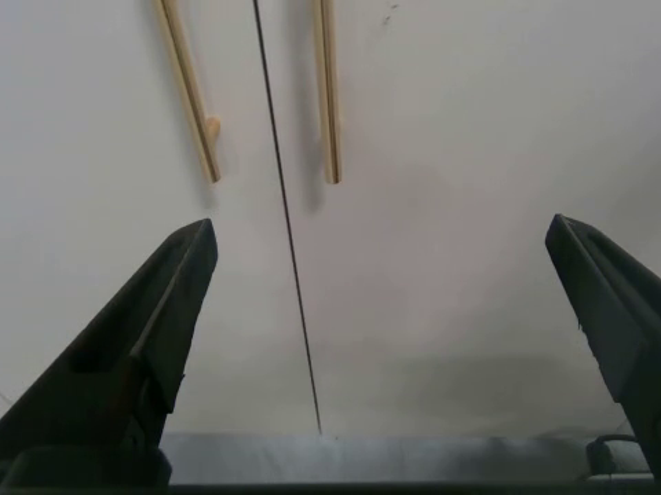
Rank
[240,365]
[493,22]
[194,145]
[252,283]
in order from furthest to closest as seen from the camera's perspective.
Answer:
[240,365] → [252,283] → [194,145] → [493,22]

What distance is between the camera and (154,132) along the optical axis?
278 mm

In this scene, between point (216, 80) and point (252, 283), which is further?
point (252, 283)

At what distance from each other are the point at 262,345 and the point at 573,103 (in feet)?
1.11

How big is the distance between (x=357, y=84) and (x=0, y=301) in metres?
0.37

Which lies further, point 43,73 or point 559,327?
point 559,327

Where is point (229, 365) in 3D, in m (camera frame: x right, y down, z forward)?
(-0.107, 0.125, 0.481)

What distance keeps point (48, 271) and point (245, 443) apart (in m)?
0.51

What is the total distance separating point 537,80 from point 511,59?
0.02 meters

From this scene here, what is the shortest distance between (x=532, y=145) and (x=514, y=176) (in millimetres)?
25

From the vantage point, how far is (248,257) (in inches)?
14.01

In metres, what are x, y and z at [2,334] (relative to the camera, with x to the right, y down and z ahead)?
(-0.316, 0.084, 0.442)

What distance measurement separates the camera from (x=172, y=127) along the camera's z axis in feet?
0.90

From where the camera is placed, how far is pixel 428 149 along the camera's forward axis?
27.9cm

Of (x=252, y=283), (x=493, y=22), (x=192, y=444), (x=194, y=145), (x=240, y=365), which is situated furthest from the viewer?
(x=192, y=444)

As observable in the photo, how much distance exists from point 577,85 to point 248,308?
11.91 inches

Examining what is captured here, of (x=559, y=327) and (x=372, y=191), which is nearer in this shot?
(x=372, y=191)

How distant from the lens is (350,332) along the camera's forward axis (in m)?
0.43

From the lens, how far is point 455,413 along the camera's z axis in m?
0.56

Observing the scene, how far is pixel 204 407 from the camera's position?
558 mm

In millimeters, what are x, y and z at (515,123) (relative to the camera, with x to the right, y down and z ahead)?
(111, -75, 264)

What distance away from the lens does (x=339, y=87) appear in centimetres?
25.4

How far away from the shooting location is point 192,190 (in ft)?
1.01
